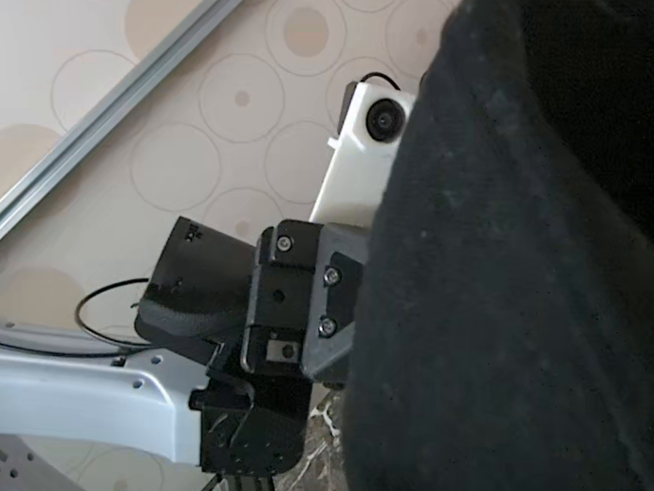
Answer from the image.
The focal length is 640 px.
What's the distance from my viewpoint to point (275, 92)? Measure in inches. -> 31.6 inches
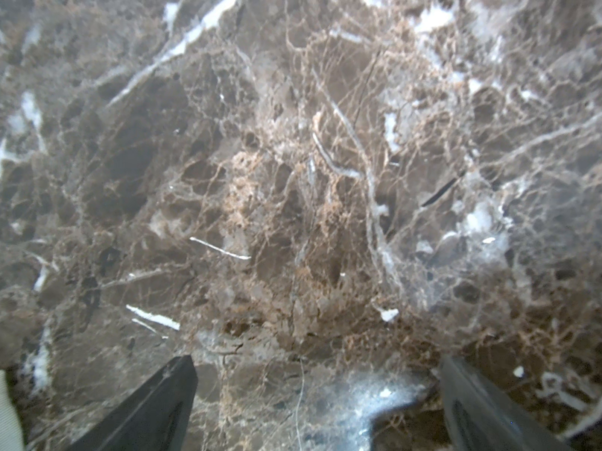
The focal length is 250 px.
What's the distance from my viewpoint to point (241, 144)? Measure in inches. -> 4.4 inches
